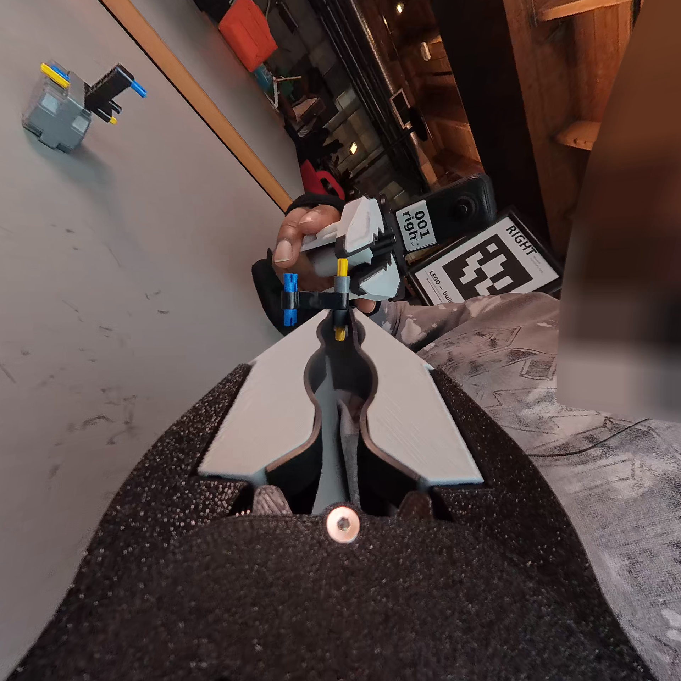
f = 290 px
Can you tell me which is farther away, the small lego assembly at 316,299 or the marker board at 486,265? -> the marker board
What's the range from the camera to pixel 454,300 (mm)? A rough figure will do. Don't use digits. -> seven hundred thirty-three millimetres
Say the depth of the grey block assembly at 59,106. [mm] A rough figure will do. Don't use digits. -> one hundred seventy-nine millimetres
